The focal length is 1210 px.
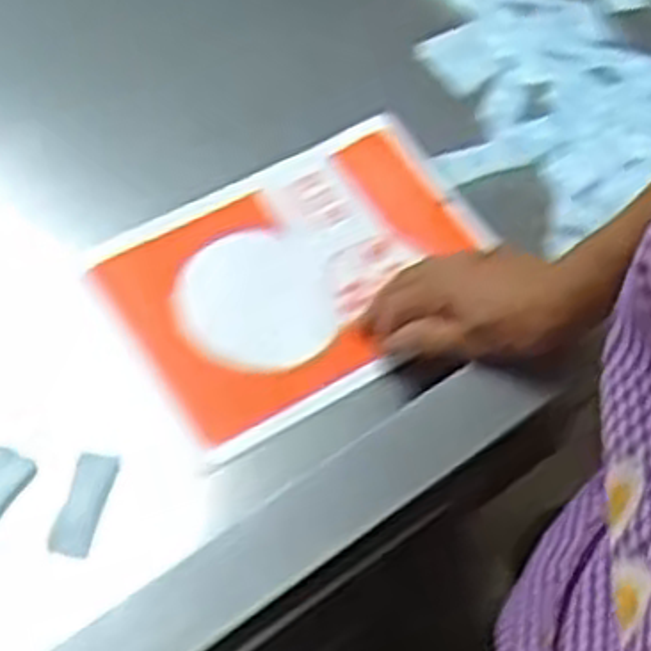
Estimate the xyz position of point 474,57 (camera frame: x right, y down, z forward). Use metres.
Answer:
(0.110, -0.199, 0.889)

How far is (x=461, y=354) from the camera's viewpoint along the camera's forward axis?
0.68 m

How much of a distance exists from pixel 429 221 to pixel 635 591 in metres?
0.52

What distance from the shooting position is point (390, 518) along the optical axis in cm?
62.8

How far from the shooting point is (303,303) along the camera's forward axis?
76.9 centimetres

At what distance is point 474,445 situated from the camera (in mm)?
653

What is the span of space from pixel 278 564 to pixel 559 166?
37.6 centimetres

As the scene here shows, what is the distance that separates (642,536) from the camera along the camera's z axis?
34.5 cm

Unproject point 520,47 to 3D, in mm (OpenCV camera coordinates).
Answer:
(146, -209, 896)

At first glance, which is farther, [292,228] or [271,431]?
[292,228]

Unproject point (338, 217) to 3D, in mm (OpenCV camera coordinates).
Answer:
(9, -71, 798)

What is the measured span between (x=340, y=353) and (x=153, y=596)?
0.21 m

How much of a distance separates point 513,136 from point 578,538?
31.8 centimetres

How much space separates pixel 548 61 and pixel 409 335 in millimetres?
304

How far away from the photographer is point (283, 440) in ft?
2.35

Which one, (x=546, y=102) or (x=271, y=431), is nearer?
(x=271, y=431)

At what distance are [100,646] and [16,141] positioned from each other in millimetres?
1269

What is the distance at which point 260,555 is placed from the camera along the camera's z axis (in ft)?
1.97

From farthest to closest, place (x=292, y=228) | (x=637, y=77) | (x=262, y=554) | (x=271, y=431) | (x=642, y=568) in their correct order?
1. (x=637, y=77)
2. (x=292, y=228)
3. (x=271, y=431)
4. (x=262, y=554)
5. (x=642, y=568)

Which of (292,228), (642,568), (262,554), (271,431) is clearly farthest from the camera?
(292,228)

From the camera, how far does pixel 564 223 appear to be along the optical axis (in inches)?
31.76

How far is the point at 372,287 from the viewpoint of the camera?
0.78 m

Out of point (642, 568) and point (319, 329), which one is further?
point (319, 329)
